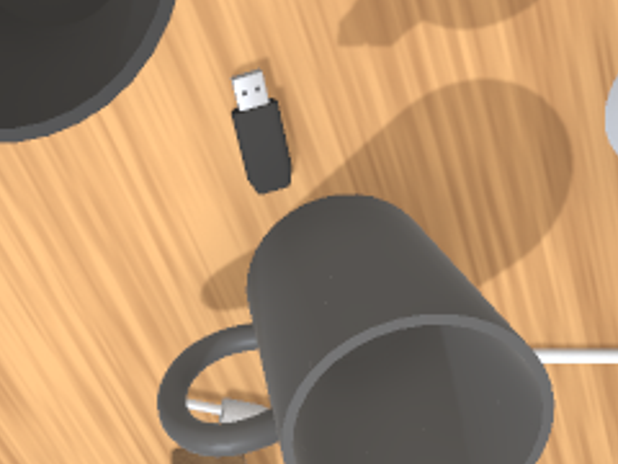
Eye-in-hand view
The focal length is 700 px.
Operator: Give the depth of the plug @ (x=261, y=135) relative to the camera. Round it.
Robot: Roughly 24cm.
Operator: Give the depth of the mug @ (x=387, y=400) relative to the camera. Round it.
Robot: Roughly 26cm.
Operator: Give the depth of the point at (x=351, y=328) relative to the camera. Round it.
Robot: Roughly 18cm.
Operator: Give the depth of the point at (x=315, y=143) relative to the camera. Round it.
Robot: Roughly 25cm.
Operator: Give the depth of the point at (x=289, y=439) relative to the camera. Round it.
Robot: Roughly 18cm.
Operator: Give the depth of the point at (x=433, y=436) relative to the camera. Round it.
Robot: Roughly 23cm.
